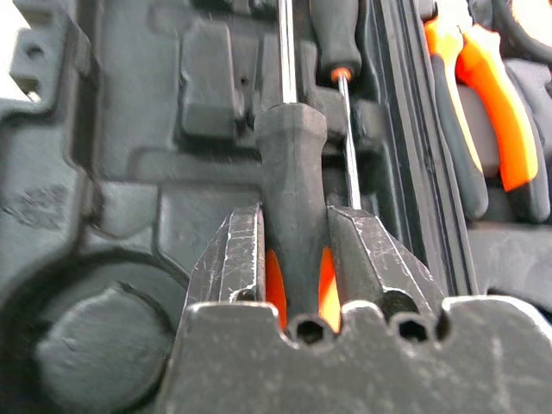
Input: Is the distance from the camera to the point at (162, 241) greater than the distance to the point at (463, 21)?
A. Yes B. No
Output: B.
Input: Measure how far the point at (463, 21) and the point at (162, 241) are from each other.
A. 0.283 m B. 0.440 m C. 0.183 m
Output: C.
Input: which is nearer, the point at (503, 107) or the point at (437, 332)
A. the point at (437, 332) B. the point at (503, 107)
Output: A.
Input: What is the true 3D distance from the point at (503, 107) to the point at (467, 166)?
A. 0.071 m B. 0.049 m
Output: B.
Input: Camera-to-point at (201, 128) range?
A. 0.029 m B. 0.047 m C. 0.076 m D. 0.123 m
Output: D.
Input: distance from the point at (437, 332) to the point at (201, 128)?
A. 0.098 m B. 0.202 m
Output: A.
